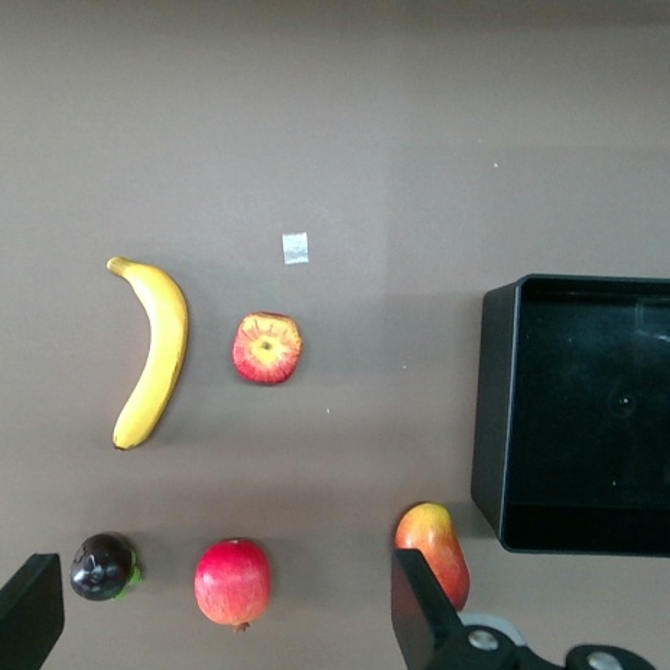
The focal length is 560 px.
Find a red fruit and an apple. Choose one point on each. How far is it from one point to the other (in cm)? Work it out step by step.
Red fruit: at (234, 569), depth ≈ 52.6 cm
Apple: at (426, 530), depth ≈ 53.7 cm
Gap across the image ≈ 18.7 cm
Depth gap = 53.7 − 52.6 = 1.1 cm
Total distance = √(gap across the image² + depth gap²) = √(18.7² + 1.1²) = 18.7 cm
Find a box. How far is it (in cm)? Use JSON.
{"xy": [599, 436], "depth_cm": 57.3}
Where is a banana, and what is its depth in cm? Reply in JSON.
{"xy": [156, 289], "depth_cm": 54.1}
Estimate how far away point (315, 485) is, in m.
0.580
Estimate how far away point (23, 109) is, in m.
0.556
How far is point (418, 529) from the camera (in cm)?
54.1
